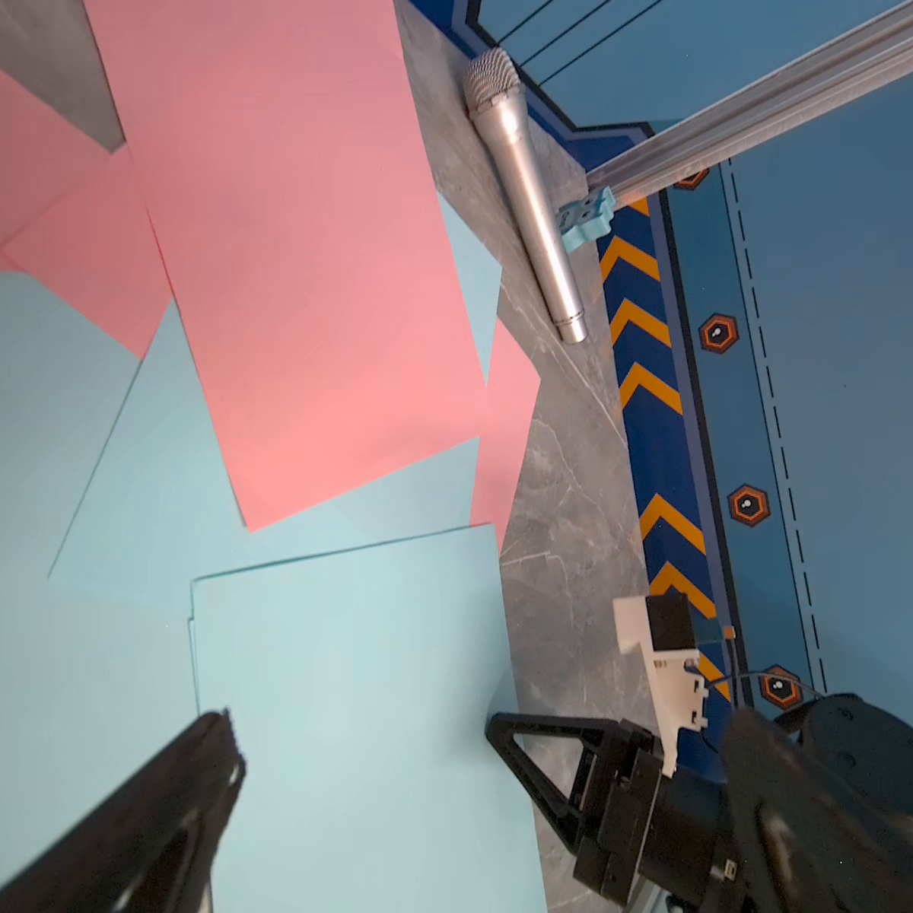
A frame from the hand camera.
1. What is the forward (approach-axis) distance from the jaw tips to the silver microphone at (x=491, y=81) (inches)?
Something like 16.5 in.
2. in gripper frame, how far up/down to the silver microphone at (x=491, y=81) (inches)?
Shift 5.8 in up.
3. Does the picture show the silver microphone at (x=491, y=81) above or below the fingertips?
The silver microphone at (x=491, y=81) appears above the fingertips in the picture.
